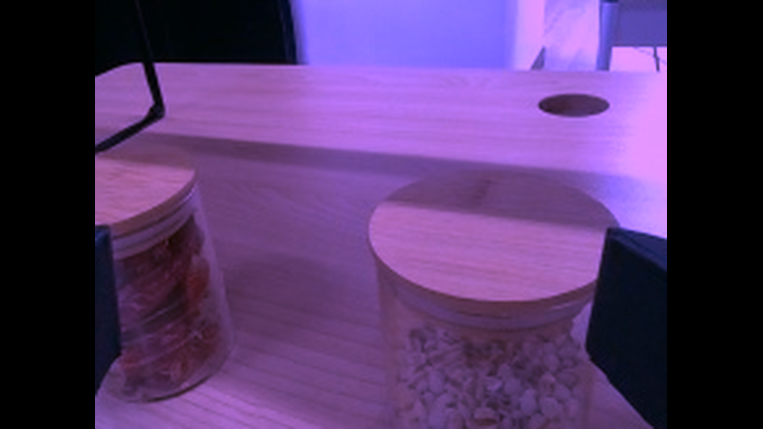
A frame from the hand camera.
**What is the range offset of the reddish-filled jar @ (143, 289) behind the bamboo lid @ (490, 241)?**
My estimate is 38 mm.

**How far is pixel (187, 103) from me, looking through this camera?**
It's 544 mm away.

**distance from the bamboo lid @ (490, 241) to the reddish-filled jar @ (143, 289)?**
~123 mm

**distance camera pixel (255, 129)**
Estimated at 465 mm.

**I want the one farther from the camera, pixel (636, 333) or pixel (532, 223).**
Pixel (532, 223) is further.

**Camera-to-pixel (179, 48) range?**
It's about 1755 mm away.

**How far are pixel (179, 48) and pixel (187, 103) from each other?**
1361 mm

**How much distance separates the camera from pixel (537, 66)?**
I'd estimate 2438 mm.

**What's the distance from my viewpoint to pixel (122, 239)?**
The camera is 185 mm from pixel (122, 239).

